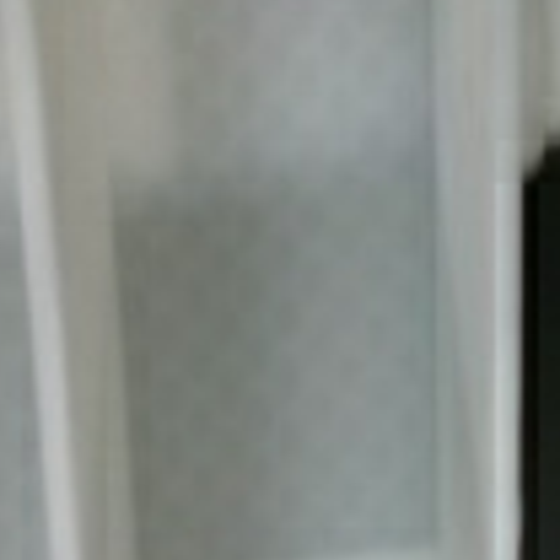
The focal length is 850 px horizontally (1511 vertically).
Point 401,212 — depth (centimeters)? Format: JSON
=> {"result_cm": 15.3}
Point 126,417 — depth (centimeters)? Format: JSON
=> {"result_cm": 15.6}
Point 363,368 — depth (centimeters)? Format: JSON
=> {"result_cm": 15.7}
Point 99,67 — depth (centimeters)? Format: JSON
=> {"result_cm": 14.8}
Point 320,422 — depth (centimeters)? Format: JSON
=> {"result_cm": 15.8}
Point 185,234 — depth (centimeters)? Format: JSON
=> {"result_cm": 15.3}
